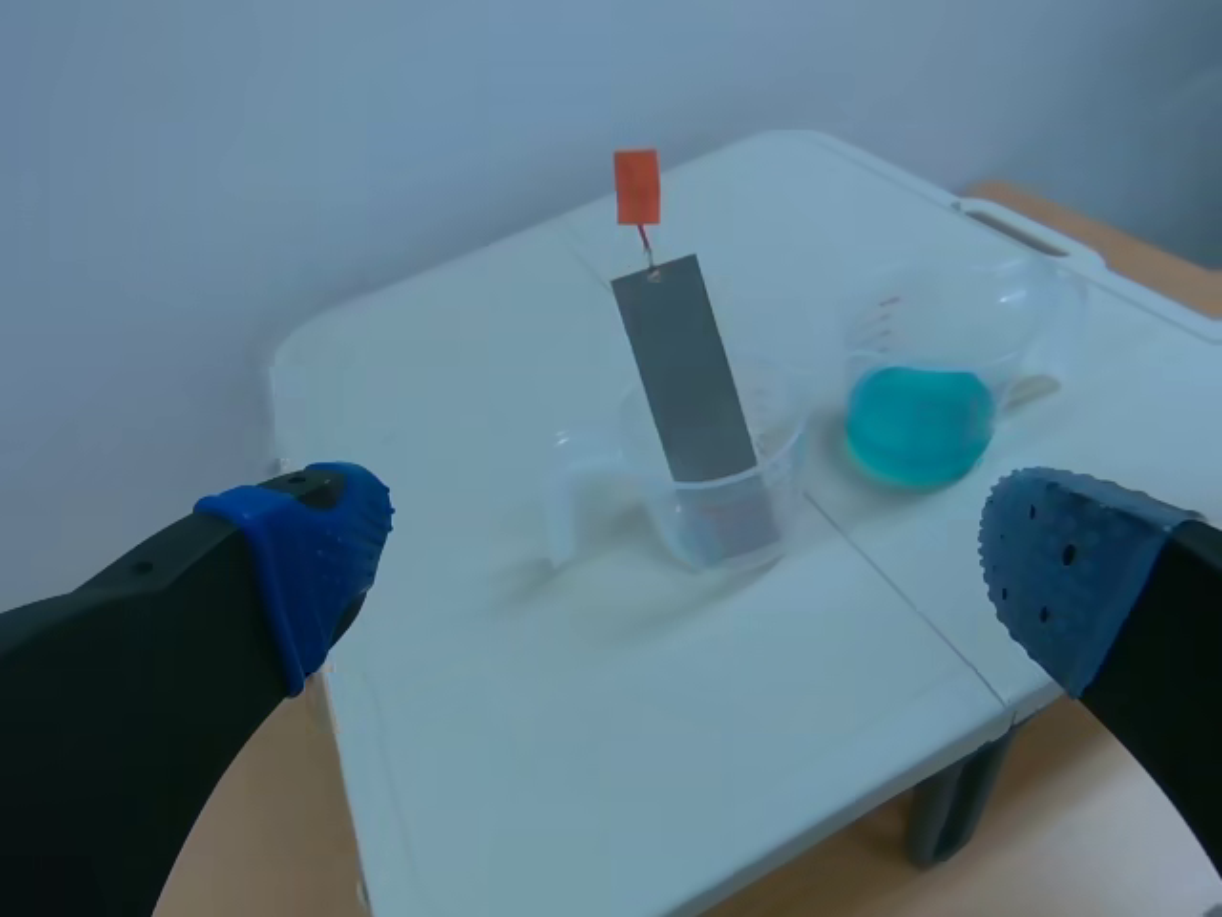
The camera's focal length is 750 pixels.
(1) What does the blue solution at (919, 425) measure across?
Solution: about 73 millimeters
